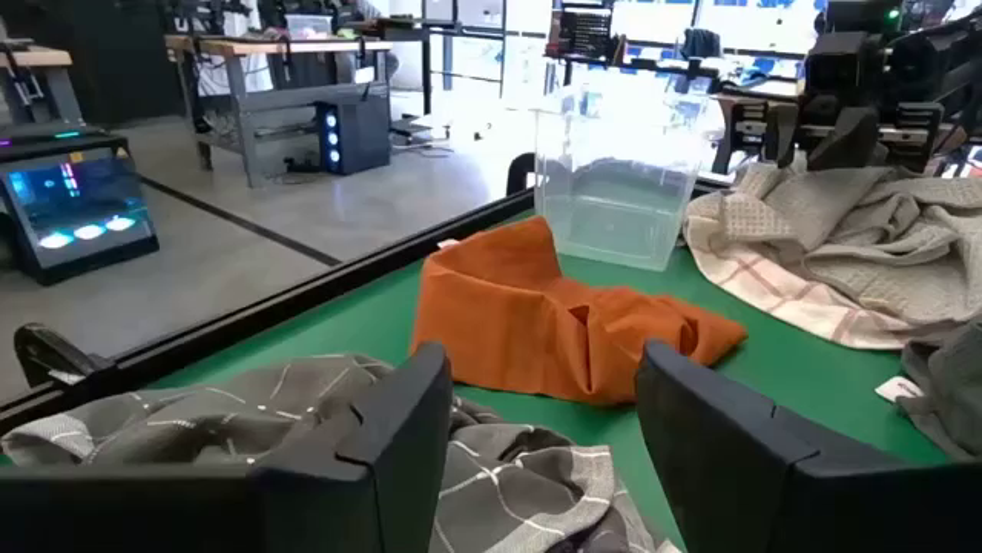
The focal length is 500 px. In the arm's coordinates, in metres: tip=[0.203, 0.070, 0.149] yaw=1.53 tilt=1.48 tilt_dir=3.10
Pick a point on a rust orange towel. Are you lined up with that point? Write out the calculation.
Rust orange towel: at (540, 335)
Where the gripper would land if lowered vertically: below the picture
Error right in the picture ≈ 0.026 m
Error up in the picture ≈ 0.204 m
Picture right, in the arm's axes = (cos(yaw), sin(yaw)) = (cos(1.53), sin(1.53)) = (0.041, 0.999)
Picture up, in the arm's axes = (-sin(yaw), cos(yaw)) = (-0.999, 0.041)
Move = error right × picture right + error up × picture up = 0.026 × (0.041, 0.999) + 0.204 × (-0.999, 0.041) = (-0.203, 0.034) m
Target = tip + move = (0.203, 0.070) + (-0.203, 0.034) = (0.000, 0.104) m
Distance to move = √((-0.203)² + 0.034²) = 0.206 m
Lined up (within 0.02 m)? 0.206 ≥ 0.02, so no
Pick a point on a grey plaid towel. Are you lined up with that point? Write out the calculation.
Grey plaid towel: at (533, 493)
Where the gripper would land if lowered vertically: below the picture
Error right in the picture ≈ 0.013 m
Error up in the picture ≈ 0.075 m
Picture right, in the arm's axes = (cos(yaw), sin(yaw)) = (cos(1.53), sin(1.53)) = (0.041, 0.999)
Picture up, in the arm's axes = (-sin(yaw), cos(yaw)) = (-0.999, 0.041)
Move = error right × picture right + error up × picture up = 0.013 × (0.041, 0.999) + 0.075 × (-0.999, 0.041) = (-0.074, 0.016) m
Target = tip + move = (0.203, 0.070) + (-0.074, 0.016) = (0.129, 0.086) m
Distance to move = √((-0.074)² + 0.016²) = 0.076 m
Lined up (within 0.02 m)? 0.076 ≥ 0.02, so no
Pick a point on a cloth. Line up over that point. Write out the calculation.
Cloth: at (942, 355)
Where the gripper would land if lowered vertically: below the picture
Error right in the picture ≈ 0.288 m
Error up in the picture ≈ 0.182 m
Picture right, in the arm's axes = (cos(yaw), sin(yaw)) = (cos(1.53), sin(1.53)) = (0.041, 0.999)
Picture up, in the arm's axes = (-sin(yaw), cos(yaw)) = (-0.999, 0.041)
Move = error right × picture right + error up × picture up = 0.288 × (0.041, 0.999) + 0.182 × (-0.999, 0.041) = (-0.170, 0.295) m
Target = tip + move = (0.203, 0.070) + (-0.170, 0.295) = (0.033, 0.365) m
Distance to move = √((-0.170)² + 0.295²) = 0.340 m
Lined up already (within 0.02 m)? 0.340 ≥ 0.02, so no
